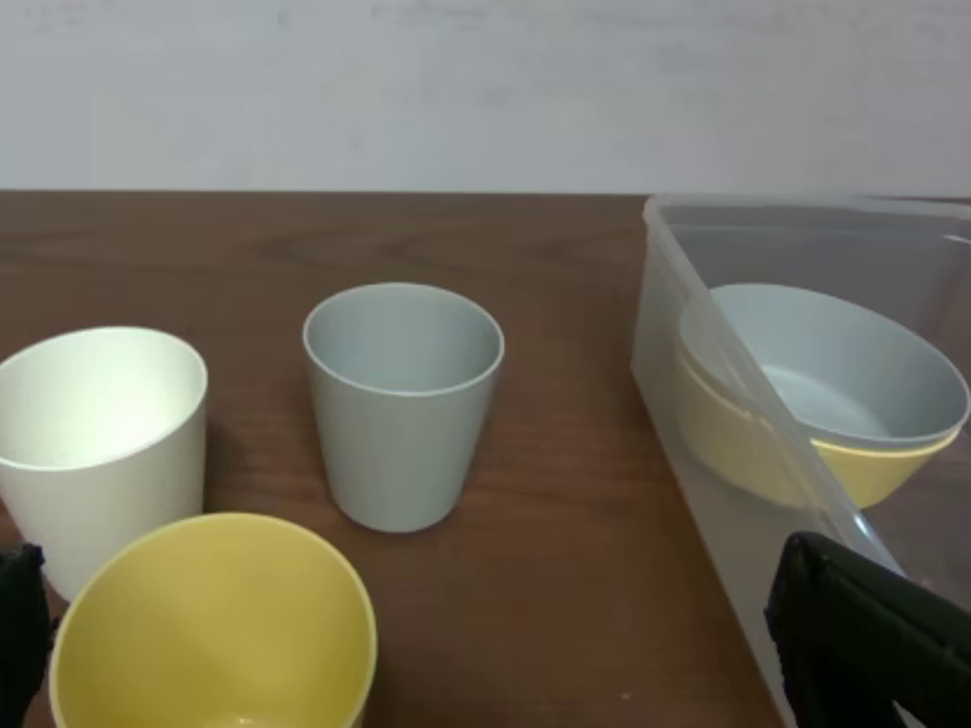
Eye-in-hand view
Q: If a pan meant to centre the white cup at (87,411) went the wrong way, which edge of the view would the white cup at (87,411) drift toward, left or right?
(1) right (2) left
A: (2) left
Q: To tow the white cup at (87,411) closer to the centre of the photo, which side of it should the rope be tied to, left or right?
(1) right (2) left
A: (1) right
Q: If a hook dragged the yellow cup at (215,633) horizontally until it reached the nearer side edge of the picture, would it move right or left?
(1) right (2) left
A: (2) left
